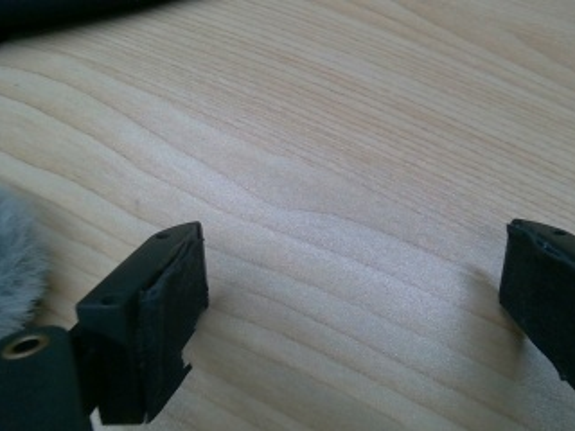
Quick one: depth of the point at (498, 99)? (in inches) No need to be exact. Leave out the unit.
5
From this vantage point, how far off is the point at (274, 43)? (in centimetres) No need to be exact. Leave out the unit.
15
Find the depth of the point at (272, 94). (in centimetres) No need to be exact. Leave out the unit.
14
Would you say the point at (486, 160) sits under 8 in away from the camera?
yep
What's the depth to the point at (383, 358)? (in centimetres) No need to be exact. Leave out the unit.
9
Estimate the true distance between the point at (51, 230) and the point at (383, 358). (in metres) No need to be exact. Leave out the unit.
0.10
